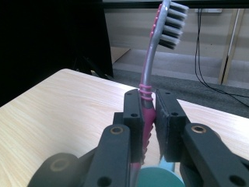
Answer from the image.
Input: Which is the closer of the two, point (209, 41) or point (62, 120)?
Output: Point (62, 120).
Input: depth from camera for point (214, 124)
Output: 34 cm.
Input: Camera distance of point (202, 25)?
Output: 123 cm.
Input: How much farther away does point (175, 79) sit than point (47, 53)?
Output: 41 cm.
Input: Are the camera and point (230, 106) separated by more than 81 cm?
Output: Yes.
